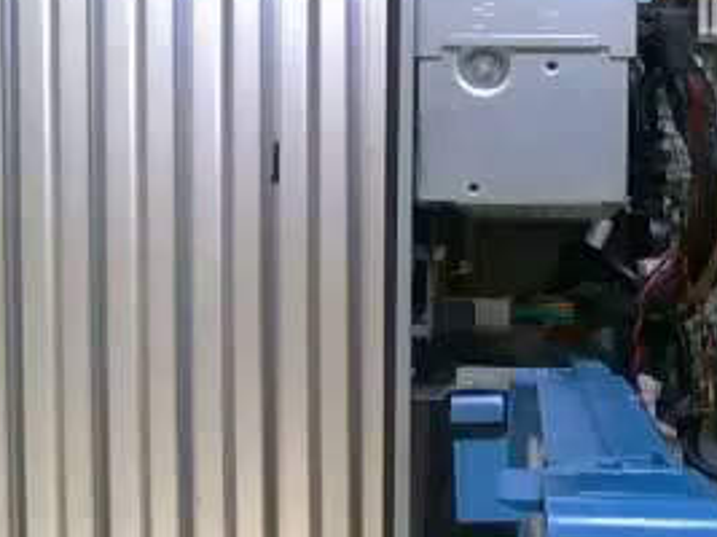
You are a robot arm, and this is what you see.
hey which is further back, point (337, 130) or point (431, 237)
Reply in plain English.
As for point (337, 130) and point (431, 237), the farther away is point (337, 130).

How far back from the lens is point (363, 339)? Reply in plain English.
From the viewpoint of this photo, point (363, 339) is 49.0 centimeters away.

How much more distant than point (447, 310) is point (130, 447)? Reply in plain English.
From the camera, point (130, 447) is more distant than point (447, 310) by 15.3 centimeters.

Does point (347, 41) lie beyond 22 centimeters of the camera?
Yes

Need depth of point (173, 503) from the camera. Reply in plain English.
Point (173, 503) sits 49.8 centimeters from the camera.

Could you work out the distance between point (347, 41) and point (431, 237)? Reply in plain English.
The distance from point (347, 41) to point (431, 237) is 17.4 centimeters.

